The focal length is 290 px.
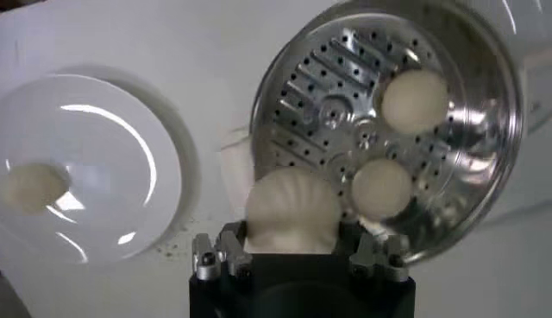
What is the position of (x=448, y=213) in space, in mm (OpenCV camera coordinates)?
(210, 62, 351)

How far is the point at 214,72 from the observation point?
466 mm

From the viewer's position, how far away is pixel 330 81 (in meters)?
0.347

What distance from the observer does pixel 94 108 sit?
1.473 ft

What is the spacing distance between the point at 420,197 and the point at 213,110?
345mm

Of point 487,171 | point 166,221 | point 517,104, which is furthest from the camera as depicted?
point 166,221

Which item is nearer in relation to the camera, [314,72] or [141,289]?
[314,72]

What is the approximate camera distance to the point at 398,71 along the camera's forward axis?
35.2cm

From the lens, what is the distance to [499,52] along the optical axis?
29.3 centimetres

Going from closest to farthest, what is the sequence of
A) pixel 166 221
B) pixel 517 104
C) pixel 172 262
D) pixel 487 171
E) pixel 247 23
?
pixel 517 104 < pixel 487 171 < pixel 247 23 < pixel 166 221 < pixel 172 262

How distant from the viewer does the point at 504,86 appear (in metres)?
0.313

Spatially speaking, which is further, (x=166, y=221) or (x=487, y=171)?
(x=166, y=221)

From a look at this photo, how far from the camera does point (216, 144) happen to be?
0.496m

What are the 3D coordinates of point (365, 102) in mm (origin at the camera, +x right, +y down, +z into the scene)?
(108, -75, 358)

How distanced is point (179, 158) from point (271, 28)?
264 millimetres

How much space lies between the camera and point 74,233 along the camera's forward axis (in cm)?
50.2

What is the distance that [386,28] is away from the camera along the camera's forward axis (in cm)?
33.8

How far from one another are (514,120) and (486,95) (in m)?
0.041

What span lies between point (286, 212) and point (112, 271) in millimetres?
475

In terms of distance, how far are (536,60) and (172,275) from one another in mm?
785

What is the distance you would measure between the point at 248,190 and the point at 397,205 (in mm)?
184

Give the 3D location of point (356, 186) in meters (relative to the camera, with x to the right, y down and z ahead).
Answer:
(0.103, 0.032, 0.380)

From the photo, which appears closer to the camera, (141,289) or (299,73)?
(299,73)
